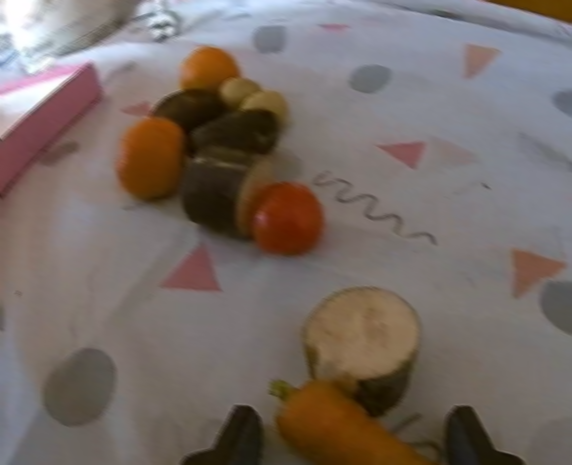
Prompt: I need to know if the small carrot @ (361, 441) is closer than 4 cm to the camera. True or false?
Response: False

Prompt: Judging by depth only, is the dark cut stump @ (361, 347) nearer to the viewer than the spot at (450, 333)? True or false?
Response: True

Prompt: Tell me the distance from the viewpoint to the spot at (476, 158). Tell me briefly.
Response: About 20.4 cm.

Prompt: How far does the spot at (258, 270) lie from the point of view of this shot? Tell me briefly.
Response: Somewhere near 16.4 cm.

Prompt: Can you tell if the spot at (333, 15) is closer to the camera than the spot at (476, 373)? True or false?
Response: False

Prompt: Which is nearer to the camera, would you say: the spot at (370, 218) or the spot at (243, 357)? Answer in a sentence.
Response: That's the spot at (243, 357).

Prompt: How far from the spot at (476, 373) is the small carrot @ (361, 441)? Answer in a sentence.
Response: They're about 4.9 cm apart.

